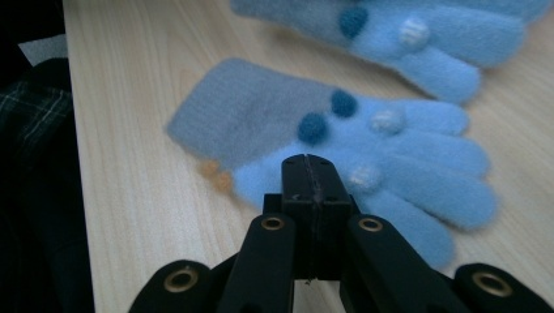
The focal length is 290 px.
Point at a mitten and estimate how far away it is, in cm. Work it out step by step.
Position in the image: (256, 116)
Endpoints: (186, 99), (494, 203)
Size in pixels = sqrt((494 - 186)**2 + (203 - 99)**2) = 325 px
True size ~ 14.7 cm
Depth = focal length * true size / size in pixels = 290 * 14.7 / 325 = 13.1 cm
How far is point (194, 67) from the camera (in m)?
0.17
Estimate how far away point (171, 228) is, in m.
0.12
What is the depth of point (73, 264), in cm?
19.0
